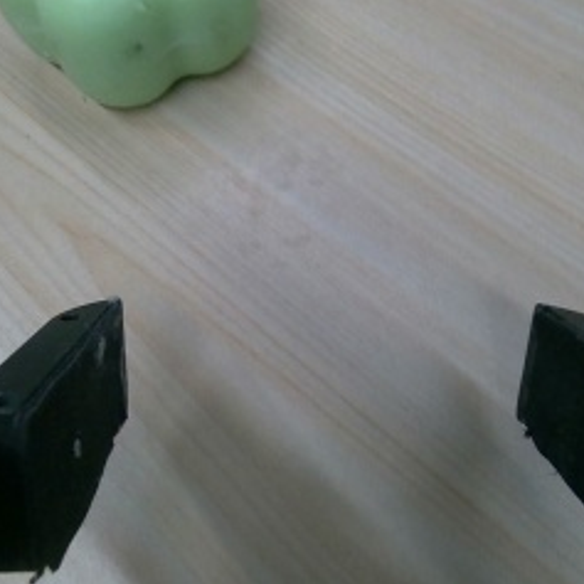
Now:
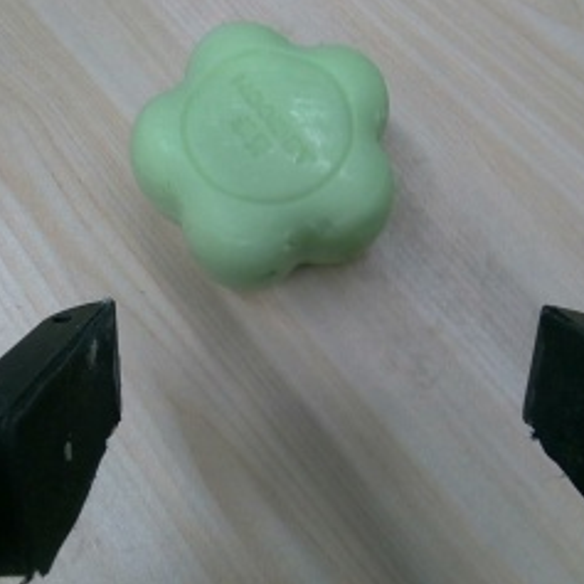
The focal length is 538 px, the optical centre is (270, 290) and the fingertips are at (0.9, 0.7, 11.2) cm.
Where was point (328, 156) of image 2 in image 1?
out of view
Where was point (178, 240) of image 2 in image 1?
[64, 86]
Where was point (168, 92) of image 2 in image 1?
out of view
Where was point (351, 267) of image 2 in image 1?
[235, 75]
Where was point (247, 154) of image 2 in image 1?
out of view
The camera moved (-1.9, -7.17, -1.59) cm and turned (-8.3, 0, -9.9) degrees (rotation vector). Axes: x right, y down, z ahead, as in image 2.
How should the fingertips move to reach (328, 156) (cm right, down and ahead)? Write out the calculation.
Same point in image 1: out of view, so can't triangulate
Depth by eye ≈ 12.1 cm
Right of the camera = (x - centre x) · depth / focal length = (328 - 270) · 12.1 / 538 = 1.3 cm
Down from the camera = (y - centre y) · depth / focal length = (156 - 290) · 12.1 / 538 = -3.0 cm
Offset = (right, down, depth) - fingertips = (1.3, -3.0, 12.1) - (0.9, 0.7, 11.2) = (0.4, -3.7, 0.9) cm
If I closed now, would that point be between the fingertips? no
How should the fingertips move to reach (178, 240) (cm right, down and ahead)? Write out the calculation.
Same point in image 1: (64, 86)
Lens distortion: small
With the camera's turn undone = (64, 86) rotated by (8.3, 0, 9.9) degrees = (97, -45)
Shift in y = -45 - 240 = -285 px
Pixels from centre = -45 - 290 = -335 px
Depth = (focal length · move down - pixels from centre · move ahead) / shift = (538 · (-7.17) - (-335) · (-1.59)) / (-285) = (-3857.46 - 532.65) / (-285) = -4390.11 / (-285) = 15.4 cm
Right of the camera = (x - centre x) · depth / focal length = (178 - 270) · 15.4 / 538 = -2.6 cm
Down from the camera = (y - centre y) · depth / focal length = (240 - 290) · 15.4 / 538 = -1.4 cm
Offset = (right, down, depth) - fingertips = (-2.6, -1.4, 15.4) - (0.9, 0.7, 11.2) = (-3.5, -2.1, 4.2) cm
If I closed now, would that point be between the fingertips? no
